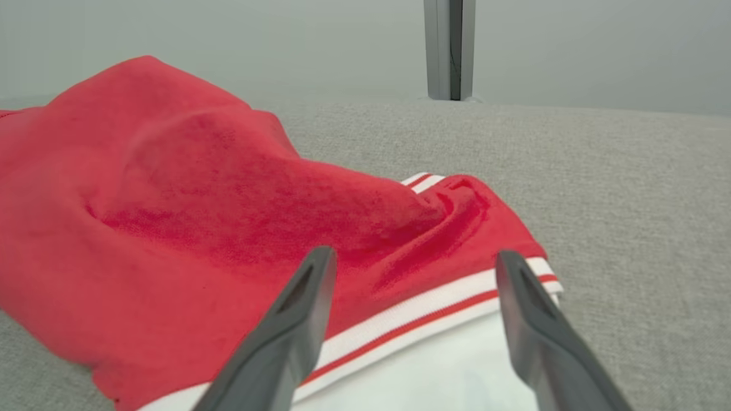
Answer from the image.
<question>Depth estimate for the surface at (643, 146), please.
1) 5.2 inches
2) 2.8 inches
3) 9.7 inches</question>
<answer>3</answer>
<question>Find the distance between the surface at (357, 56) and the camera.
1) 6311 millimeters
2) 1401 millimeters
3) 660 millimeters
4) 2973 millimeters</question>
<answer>3</answer>
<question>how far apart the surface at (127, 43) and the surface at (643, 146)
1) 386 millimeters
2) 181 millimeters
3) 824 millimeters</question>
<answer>3</answer>
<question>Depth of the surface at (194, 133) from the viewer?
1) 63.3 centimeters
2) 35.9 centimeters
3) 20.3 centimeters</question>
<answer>3</answer>
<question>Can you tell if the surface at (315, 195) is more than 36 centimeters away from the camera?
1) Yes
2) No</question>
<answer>2</answer>
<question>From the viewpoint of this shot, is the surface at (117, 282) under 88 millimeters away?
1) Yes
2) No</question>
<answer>2</answer>
